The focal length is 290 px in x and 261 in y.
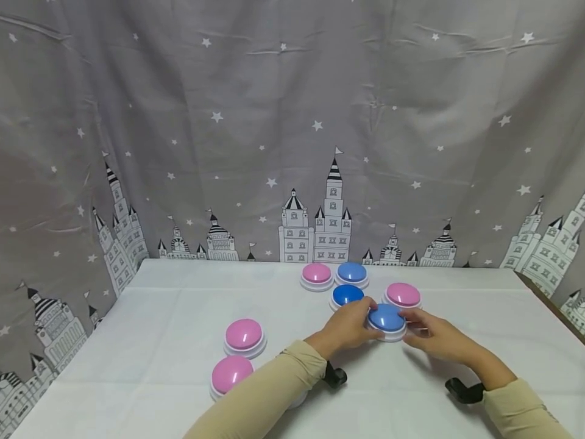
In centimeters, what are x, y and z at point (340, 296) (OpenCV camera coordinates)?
(10.9, 19.6, 67.6)

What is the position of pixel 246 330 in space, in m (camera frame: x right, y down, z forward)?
(-0.093, 0.248, 0.589)

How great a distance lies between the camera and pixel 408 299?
673 mm

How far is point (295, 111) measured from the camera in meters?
0.630

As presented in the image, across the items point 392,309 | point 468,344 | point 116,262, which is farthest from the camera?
point 116,262

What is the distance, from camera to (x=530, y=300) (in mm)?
680

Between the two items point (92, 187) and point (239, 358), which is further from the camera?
point (92, 187)

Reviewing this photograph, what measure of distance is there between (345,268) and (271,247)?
8.06 inches

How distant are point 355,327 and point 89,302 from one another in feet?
1.794

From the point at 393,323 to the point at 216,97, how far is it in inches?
25.00

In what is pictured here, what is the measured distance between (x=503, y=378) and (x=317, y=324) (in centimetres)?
31.5

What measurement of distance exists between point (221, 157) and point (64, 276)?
399mm

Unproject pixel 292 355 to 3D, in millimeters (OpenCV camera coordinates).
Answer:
(1, 238, 464)

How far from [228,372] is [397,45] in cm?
71.2

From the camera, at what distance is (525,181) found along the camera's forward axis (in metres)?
0.650

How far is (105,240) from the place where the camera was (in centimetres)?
65.5

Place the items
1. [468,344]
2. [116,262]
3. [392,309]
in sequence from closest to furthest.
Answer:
[468,344], [392,309], [116,262]

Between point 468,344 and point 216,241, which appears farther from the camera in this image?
point 216,241

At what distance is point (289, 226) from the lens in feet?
2.519

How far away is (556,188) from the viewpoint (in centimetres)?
66.9

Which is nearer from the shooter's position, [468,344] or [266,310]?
[468,344]

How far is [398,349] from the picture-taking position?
58.3 cm

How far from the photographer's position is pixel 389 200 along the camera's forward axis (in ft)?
2.311
